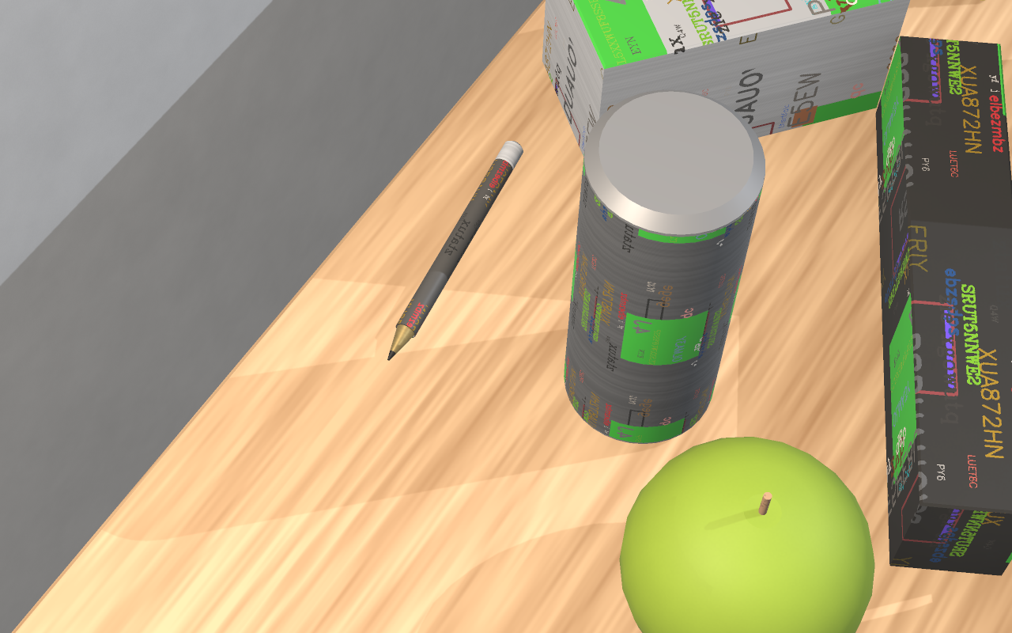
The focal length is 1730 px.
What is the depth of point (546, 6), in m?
0.664
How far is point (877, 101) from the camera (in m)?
0.680
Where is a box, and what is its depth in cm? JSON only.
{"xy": [946, 305], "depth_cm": 57.9}
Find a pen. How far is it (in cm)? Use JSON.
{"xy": [455, 246], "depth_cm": 63.6}
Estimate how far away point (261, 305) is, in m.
1.301
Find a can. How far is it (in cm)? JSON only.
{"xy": [658, 260], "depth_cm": 50.3}
